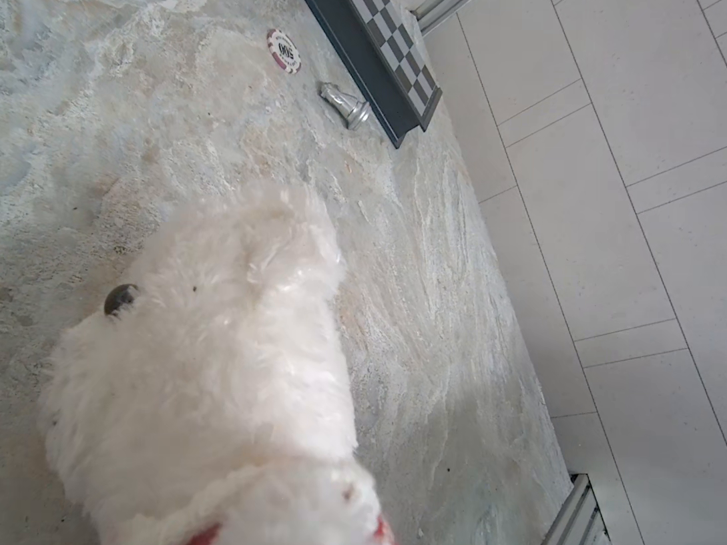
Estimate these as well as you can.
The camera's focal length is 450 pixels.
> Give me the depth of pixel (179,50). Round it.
30 centimetres.
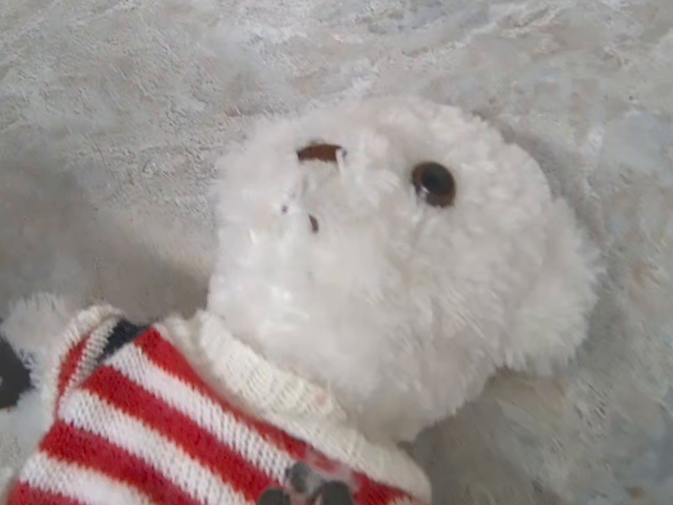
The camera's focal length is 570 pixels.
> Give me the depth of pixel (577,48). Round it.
29 centimetres.
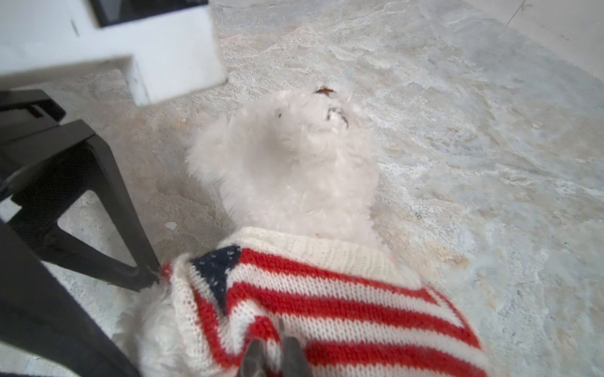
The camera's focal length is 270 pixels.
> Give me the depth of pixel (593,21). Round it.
45 centimetres.
